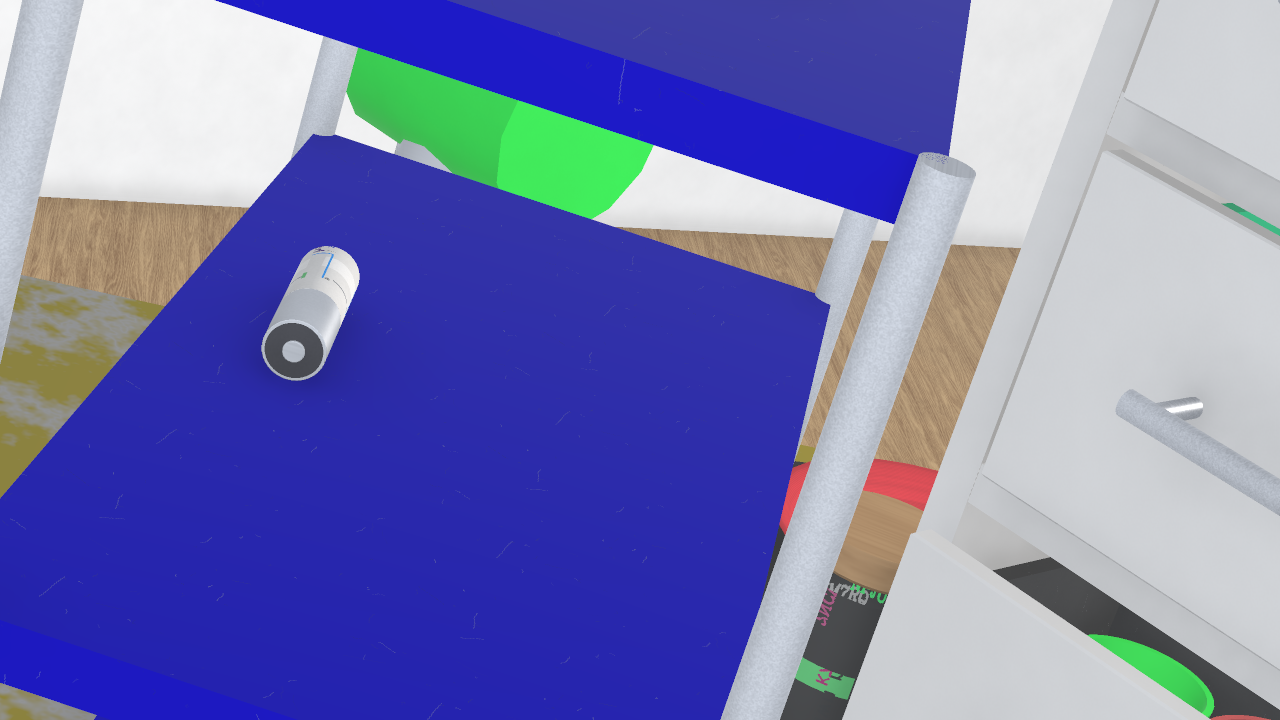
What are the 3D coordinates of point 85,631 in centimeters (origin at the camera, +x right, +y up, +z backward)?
(-14.5, -7.1, -77.5)

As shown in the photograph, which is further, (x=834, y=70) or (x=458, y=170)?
(x=458, y=170)

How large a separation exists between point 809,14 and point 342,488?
0.22m

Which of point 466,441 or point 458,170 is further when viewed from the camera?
point 458,170

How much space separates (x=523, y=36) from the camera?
0.69 m

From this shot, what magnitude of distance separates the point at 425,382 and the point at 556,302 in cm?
10.9

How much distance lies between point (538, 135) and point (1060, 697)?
14.32 inches

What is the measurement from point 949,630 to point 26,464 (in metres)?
0.43

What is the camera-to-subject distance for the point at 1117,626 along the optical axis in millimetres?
1258

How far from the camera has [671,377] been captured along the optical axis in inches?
41.14

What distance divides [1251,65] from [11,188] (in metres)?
0.50

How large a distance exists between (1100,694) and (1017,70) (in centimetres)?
353.8

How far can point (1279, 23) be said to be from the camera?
1037mm

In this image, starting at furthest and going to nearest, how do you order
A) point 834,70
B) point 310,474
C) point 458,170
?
1. point 458,170
2. point 310,474
3. point 834,70

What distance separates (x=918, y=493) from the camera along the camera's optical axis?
1.52 metres

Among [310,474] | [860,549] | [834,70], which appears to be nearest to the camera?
[834,70]

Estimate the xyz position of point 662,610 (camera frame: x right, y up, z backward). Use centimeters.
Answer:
(0.7, -7.4, -88.1)

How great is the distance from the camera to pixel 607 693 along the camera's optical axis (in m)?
0.83

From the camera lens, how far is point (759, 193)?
14.409ft

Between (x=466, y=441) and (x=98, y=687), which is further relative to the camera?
(x=466, y=441)

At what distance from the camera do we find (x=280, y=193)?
109.5cm

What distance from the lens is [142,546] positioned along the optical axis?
0.82 m

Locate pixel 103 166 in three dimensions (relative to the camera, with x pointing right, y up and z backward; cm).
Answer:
(-68.6, 24.7, -379.3)
